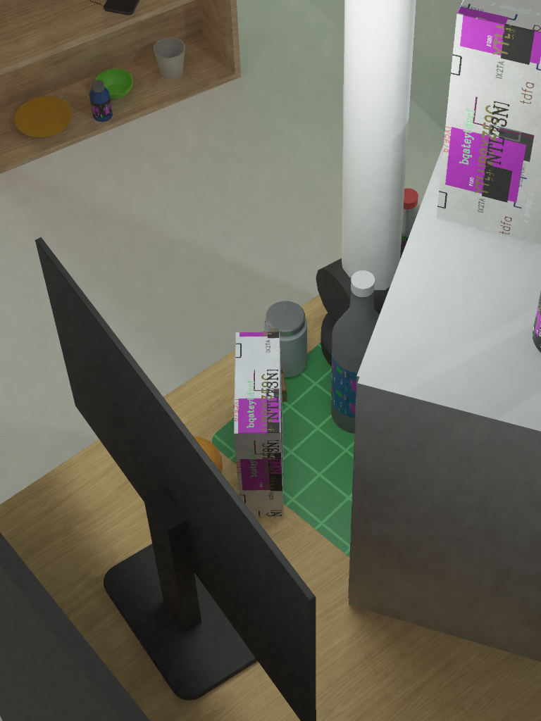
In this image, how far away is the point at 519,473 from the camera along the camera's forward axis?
151.1 centimetres

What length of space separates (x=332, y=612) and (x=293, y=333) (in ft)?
1.293

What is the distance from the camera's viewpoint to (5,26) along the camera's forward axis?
11.069 feet

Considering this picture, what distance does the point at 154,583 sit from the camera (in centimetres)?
190.6

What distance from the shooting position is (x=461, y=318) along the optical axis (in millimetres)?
1523

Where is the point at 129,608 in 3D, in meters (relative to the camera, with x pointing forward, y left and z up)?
(1.886, 0.185, -0.325)

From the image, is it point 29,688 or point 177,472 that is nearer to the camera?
point 177,472

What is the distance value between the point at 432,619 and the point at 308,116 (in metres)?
2.010

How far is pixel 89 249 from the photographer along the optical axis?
337.9 cm

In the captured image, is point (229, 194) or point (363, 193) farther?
point (229, 194)

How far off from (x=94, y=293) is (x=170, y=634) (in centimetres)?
154.9

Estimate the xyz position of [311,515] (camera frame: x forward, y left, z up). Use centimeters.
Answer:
(197.1, -5.5, -21.2)

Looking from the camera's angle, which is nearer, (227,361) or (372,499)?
(372,499)

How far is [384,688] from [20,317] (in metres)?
1.690

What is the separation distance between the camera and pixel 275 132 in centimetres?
358.7

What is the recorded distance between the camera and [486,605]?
1767mm

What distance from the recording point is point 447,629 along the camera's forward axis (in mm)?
1852
